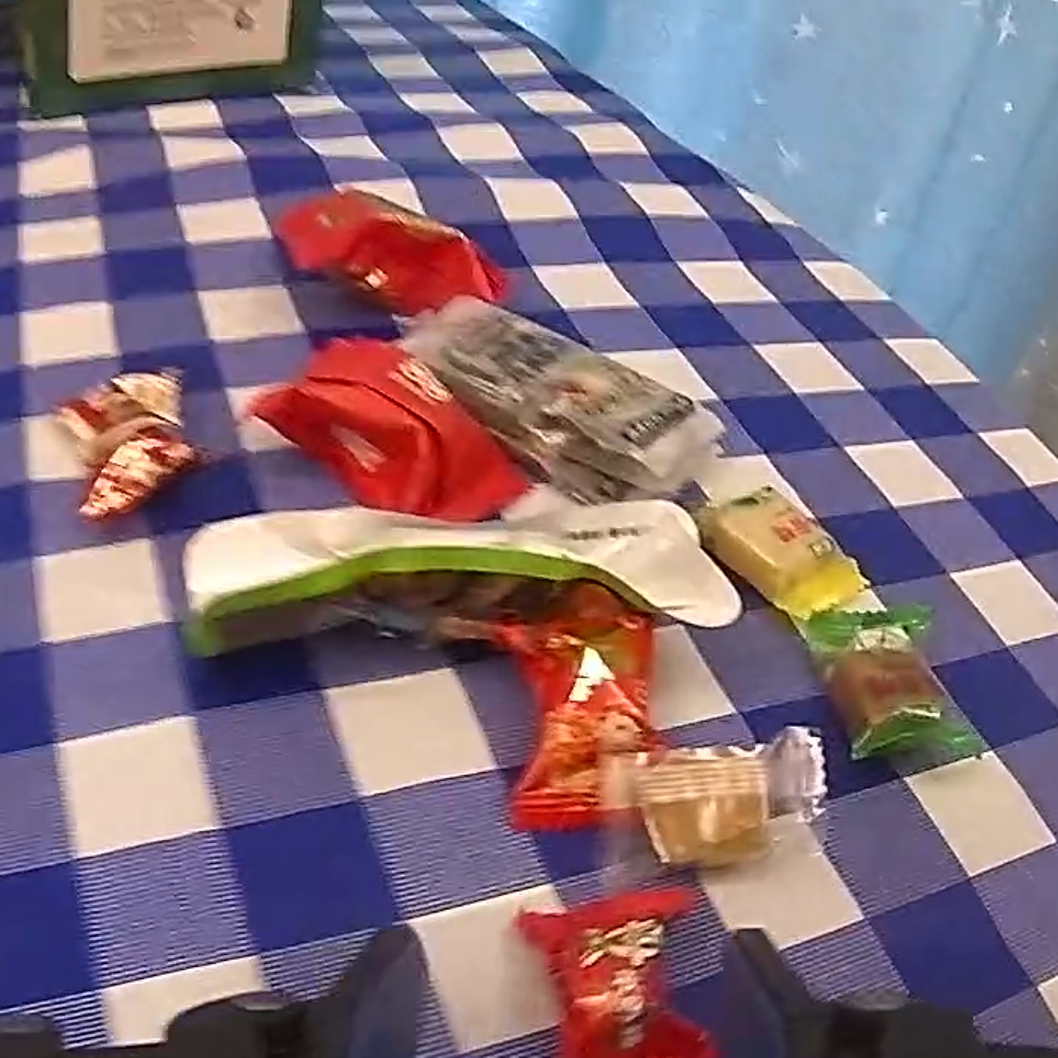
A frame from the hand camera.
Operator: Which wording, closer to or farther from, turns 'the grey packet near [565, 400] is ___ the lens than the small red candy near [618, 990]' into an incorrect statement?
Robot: Closer to
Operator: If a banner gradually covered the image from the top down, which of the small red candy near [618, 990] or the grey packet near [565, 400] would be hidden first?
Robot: The grey packet
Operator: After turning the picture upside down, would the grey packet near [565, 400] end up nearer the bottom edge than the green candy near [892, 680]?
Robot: Yes
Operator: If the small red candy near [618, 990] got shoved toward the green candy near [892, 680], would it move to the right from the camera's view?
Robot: Yes
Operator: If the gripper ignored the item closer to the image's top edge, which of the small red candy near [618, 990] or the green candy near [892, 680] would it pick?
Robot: The small red candy
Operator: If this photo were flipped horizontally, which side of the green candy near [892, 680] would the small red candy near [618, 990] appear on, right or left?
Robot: Right
